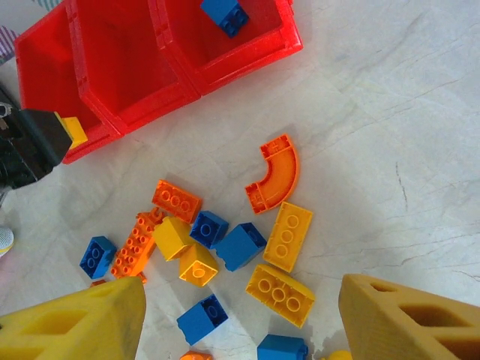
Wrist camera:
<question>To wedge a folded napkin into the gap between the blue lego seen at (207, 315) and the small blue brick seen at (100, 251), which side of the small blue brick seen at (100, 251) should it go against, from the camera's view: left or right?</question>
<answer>Right</answer>
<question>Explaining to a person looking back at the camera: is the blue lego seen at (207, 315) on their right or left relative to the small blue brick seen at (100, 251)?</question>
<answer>Left</answer>
